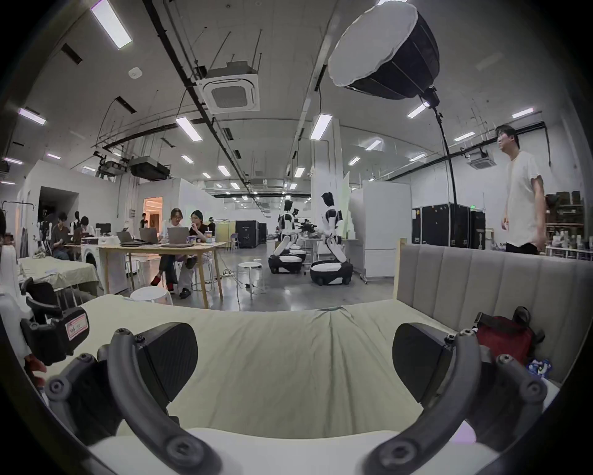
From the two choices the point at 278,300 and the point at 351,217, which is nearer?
the point at 278,300

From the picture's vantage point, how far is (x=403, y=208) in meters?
2.817

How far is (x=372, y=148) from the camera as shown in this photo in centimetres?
672.4

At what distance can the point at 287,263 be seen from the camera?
353.3 centimetres

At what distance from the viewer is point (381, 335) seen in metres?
0.589

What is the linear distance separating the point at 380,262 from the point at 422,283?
231.7 cm

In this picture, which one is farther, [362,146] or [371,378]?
[362,146]

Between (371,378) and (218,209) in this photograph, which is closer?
(371,378)

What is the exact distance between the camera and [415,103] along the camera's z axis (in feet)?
12.332

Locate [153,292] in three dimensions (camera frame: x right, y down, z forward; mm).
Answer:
(-1083, 415, 1001)

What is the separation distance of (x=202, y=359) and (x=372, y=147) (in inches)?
335.75

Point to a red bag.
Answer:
(503, 337)

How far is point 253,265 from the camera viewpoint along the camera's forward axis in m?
2.337

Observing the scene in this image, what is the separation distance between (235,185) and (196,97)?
6.042 metres

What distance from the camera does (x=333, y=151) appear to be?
5.678 meters

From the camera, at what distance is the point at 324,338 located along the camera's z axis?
61.9 centimetres

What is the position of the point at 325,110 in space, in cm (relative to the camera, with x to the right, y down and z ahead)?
(98.0, -439.9, 499.9)

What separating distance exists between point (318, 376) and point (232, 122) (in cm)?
748.4
